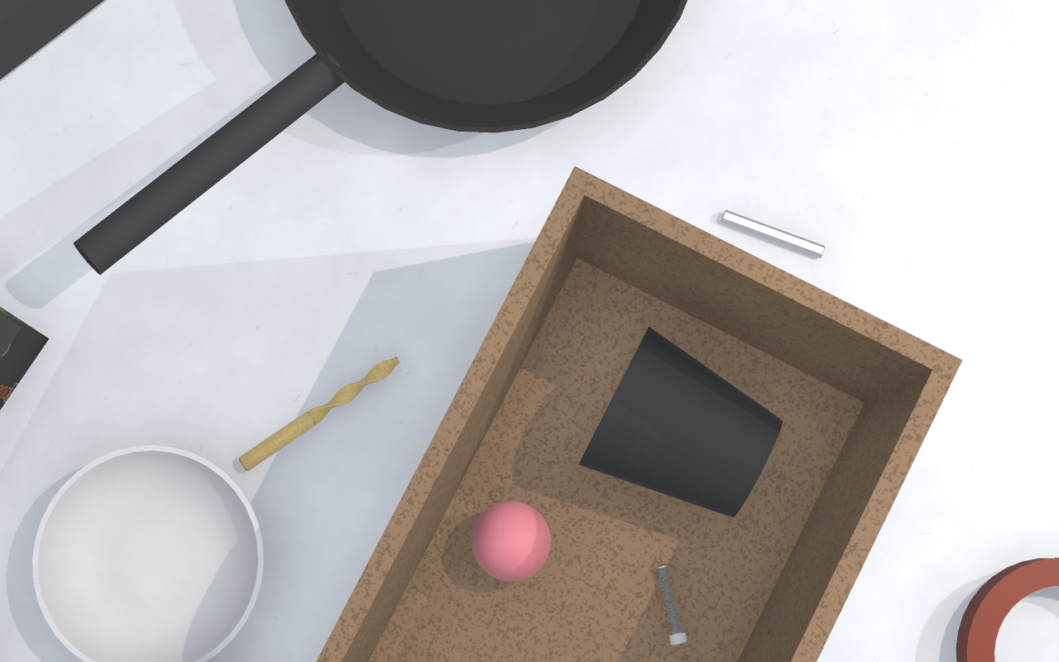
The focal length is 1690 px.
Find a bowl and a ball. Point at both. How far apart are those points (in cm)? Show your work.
Bowl: at (147, 558), depth ≈ 93.3 cm
Ball: at (510, 541), depth ≈ 89.1 cm
Offset across the image ≈ 20.1 cm
Depth offset = 93.3 − 89.1 = 4.2 cm
Straight-line distance = √(offset across the image² + depth offset²) = √(20.1² + 4.2²) = 20.5 cm
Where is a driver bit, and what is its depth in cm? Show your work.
Pixel: (773, 234)
Edge pixels: (723, 216), (822, 252)
Size in pixels = √((822 − 723)² + (252 − 216)²) = 105 px
Real size ≈ 5.9 cm
Depth = focal length × real size ÷ size in pixels = 1690 × 5.9 ÷ 105 = 95.0 cm
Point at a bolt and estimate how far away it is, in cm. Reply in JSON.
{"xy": [673, 616], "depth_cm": 92.1}
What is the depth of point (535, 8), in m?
0.97
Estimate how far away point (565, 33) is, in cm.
97.1
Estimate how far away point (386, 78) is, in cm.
95.8
